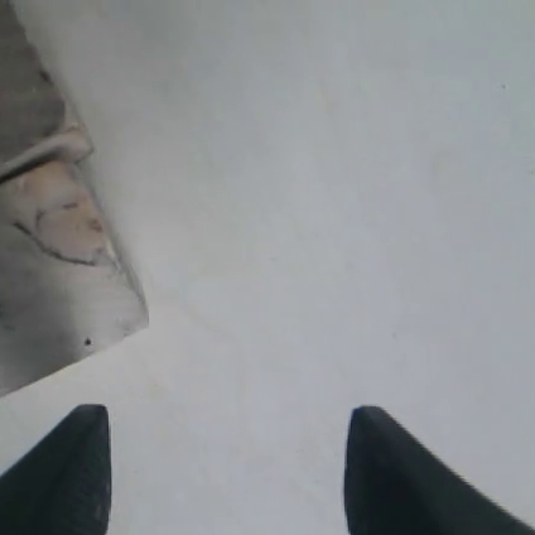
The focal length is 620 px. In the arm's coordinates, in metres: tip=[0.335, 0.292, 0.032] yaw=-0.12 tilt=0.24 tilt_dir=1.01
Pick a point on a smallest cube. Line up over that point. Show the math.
Smallest cube: pixel (25, 284)
Spot straight below the gripper: (203, 374)
Error right in the picture: about -0.038 m
Error up in the picture: about 0.030 m
Picture right, in the arm's axes = (cos(yaw), sin(yaw)) = (cos(-0.12), sin(-0.12)) = (0.993, -0.120)
Picture up, in the arm's axes = (-sin(yaw), cos(yaw)) = (0.120, 0.993)
Move = error right * picture right + error up * picture up = -0.038 * (0.993, -0.120) + 0.030 * (0.120, 0.993) = (-0.034, 0.034) m
Goal = tip + move = (0.335, 0.292) + (-0.034, 0.034) = (0.301, 0.326) m
Length of the move = sqrt((-0.034)^2 + 0.034^2) = 0.048 m
Lined up to begin with (within 0.02 m)? 0.048 >= 0.02, so no
